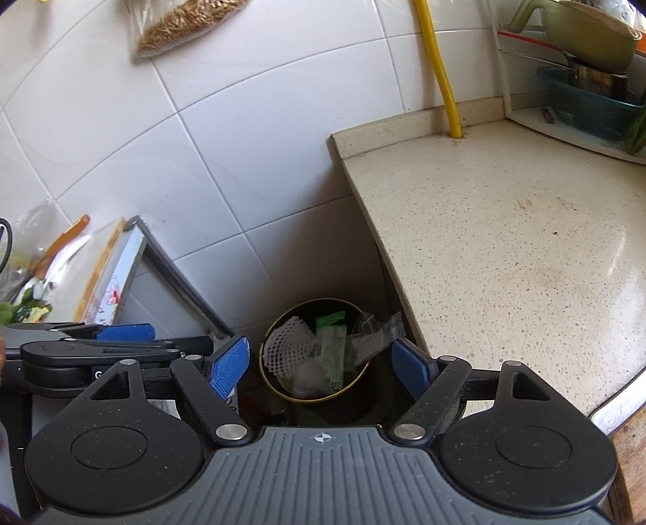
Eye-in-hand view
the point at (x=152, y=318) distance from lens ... 66.7 cm
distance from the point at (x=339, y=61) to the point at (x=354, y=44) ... 3.5 cm
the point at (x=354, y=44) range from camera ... 34.8 cm
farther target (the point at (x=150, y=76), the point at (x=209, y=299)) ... The point at (x=209, y=299)
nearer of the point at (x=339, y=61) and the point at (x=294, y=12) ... The point at (x=294, y=12)
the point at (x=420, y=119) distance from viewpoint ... 42.2 cm
